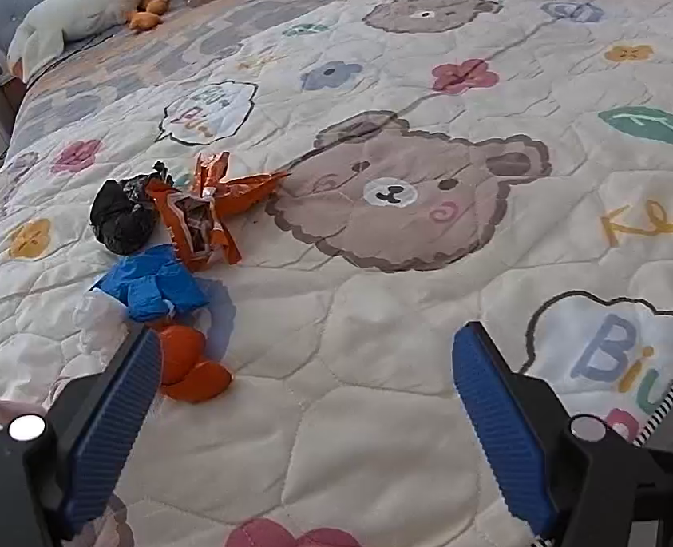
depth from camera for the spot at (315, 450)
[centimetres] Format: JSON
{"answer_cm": 25.7}
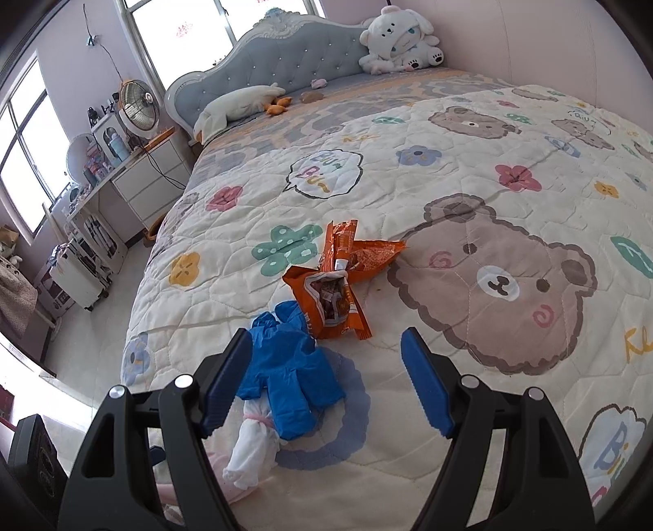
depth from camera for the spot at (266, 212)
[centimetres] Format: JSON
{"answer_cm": 38.6}
